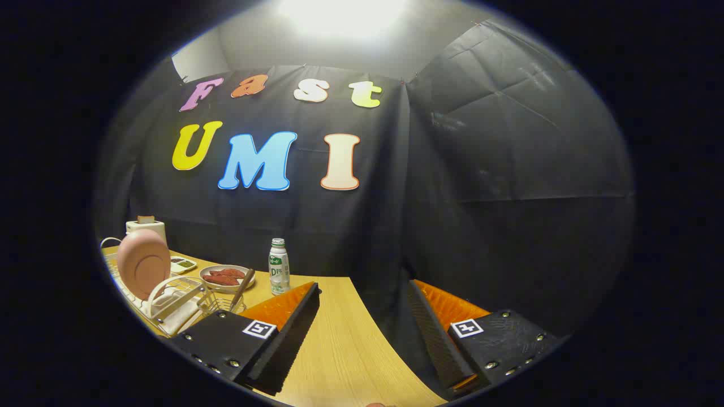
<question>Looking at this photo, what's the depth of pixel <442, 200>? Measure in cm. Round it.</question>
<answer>About 67 cm</answer>
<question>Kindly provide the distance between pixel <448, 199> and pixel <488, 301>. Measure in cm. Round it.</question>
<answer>About 43 cm</answer>
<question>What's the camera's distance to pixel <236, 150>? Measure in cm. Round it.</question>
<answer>About 68 cm</answer>
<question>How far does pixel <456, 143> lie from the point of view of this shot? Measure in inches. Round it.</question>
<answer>About 23 in</answer>
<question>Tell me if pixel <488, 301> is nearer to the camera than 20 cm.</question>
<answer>No</answer>
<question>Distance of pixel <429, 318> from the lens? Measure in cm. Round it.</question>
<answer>About 9 cm</answer>
